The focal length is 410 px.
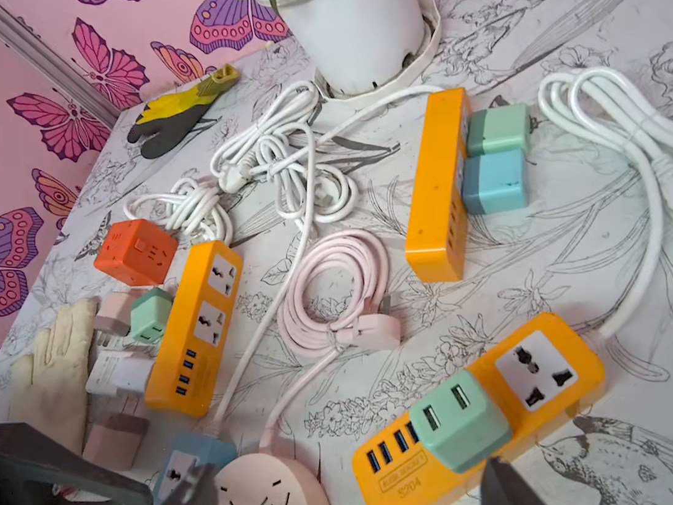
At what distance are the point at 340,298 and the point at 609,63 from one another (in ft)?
0.977

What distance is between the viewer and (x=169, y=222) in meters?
0.527

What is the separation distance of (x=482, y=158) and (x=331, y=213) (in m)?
0.155

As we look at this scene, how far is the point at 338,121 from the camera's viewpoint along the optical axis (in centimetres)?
50.0

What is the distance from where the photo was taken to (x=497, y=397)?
0.245m

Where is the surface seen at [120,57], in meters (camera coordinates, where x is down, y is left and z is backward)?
(-0.349, 0.414, -0.811)

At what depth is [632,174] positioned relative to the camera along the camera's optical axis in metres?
0.297

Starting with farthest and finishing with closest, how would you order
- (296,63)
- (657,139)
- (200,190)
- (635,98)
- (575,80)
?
1. (296,63)
2. (200,190)
3. (575,80)
4. (635,98)
5. (657,139)

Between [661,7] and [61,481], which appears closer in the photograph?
[61,481]

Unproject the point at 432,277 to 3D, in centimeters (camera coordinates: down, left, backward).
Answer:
(1.8, -7.5, -32.2)

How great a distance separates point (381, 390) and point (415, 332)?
49 mm

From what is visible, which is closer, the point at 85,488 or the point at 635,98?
the point at 85,488

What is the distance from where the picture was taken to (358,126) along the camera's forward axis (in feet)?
1.566

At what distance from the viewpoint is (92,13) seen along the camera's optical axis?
0.742 metres

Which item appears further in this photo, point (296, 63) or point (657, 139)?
point (296, 63)

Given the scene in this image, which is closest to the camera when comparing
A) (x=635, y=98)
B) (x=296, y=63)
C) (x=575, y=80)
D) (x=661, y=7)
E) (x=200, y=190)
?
(x=635, y=98)

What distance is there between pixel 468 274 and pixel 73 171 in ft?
2.798

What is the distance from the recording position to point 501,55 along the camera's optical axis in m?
0.414

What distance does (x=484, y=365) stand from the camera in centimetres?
25.7

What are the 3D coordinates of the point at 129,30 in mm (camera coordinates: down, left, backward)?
(-371, 370, -757)

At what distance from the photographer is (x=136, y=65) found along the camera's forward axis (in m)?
0.819

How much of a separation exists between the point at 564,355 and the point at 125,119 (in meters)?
0.885

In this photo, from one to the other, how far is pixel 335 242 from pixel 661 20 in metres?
0.326
